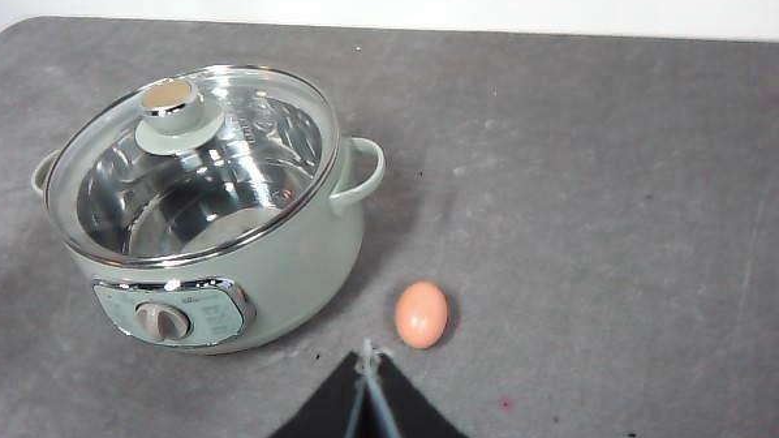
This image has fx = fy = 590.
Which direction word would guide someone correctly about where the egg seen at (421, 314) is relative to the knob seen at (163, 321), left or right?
right
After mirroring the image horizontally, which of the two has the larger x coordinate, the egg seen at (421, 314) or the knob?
the knob
